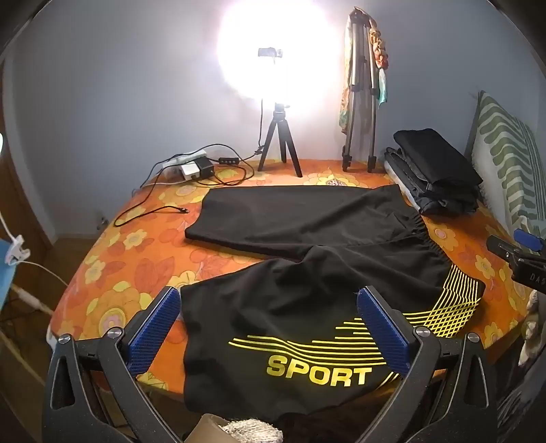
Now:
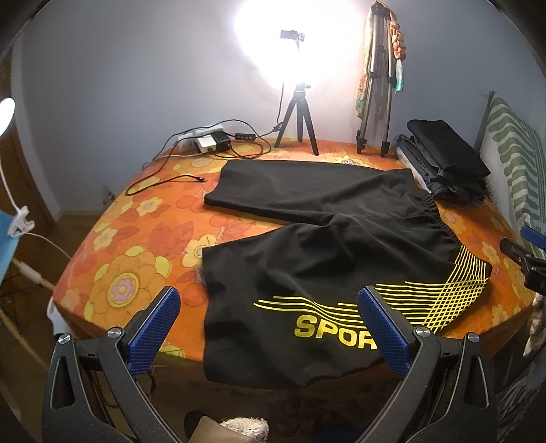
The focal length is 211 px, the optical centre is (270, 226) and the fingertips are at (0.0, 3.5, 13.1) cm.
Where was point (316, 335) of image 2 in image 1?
[286, 375]
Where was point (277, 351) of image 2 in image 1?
[250, 389]
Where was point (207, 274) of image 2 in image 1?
[186, 313]
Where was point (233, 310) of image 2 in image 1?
[209, 349]
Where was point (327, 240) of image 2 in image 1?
[302, 277]
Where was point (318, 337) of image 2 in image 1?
[288, 377]
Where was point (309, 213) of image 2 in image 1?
[286, 246]
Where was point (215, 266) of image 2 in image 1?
[192, 306]
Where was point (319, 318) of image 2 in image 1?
[290, 358]
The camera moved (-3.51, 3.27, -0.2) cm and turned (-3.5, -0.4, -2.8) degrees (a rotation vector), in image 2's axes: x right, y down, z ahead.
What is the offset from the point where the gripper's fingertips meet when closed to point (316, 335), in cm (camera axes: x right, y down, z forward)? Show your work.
Match in image 1: (286, 375)
Lens distortion: too large to triangulate
Depth ≈ 18.7 cm
Right of the camera ≈ 4.7 cm
Down from the camera ≈ 10.8 cm
Offset = (right, down, depth) − fingertips = (4.7, 10.8, 18.7) − (0.0, 3.5, 13.1) = (4.7, 7.3, 5.6) cm
Between the fingers? no
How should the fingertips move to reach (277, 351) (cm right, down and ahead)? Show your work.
Match in image 1: (250, 389)
Lens distortion: too large to triangulate
Depth ≈ 18.4 cm
Right of the camera ≈ 0.8 cm
Down from the camera ≈ 12.5 cm
Offset = (right, down, depth) − fingertips = (0.8, 12.5, 18.4) − (0.0, 3.5, 13.1) = (0.8, 9.0, 5.3) cm
Between the fingers? no
